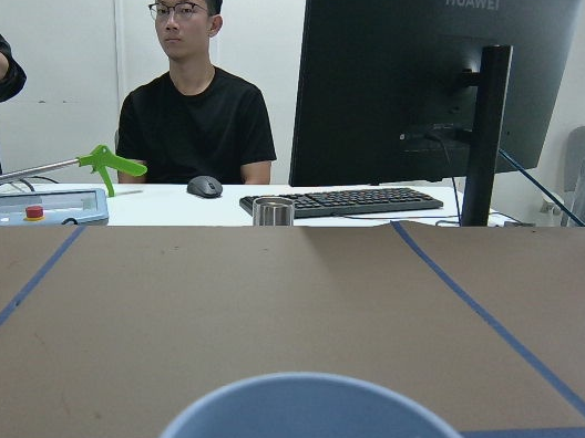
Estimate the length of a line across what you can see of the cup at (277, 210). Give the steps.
Actual span ≈ 5.6 cm
Edges: (253, 210), (294, 210)
Span in the image = 294 − 253 = 41 px
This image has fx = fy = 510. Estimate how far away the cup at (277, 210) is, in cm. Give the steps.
Distance = focal length × actual span / span in the image = 510 × 5.6 / 41 = 69.7 cm
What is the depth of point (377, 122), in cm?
74.1
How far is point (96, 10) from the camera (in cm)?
232.2
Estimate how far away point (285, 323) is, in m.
0.415
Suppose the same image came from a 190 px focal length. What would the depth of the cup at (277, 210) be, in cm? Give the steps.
Distance = focal length × actual span / span in the image = 190 × 5.6 / 41 = 26.0 cm
